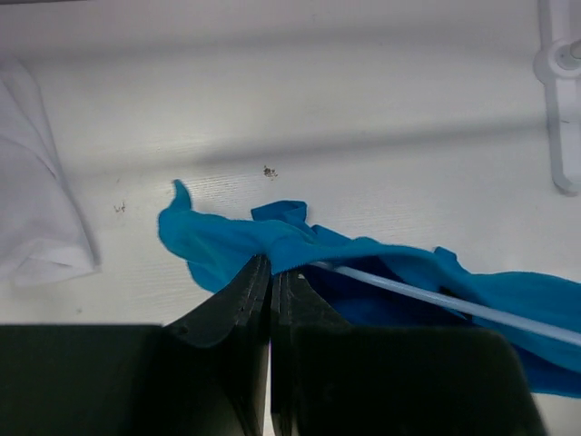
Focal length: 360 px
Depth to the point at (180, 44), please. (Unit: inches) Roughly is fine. approximately 19 inches
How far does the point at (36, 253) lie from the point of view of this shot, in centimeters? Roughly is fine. approximately 42 centimeters
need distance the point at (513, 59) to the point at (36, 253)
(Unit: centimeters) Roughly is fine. approximately 70 centimeters
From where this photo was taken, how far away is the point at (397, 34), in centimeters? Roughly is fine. approximately 50 centimeters
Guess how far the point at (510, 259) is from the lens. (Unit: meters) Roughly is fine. approximately 0.49 meters
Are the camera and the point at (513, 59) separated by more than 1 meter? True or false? false
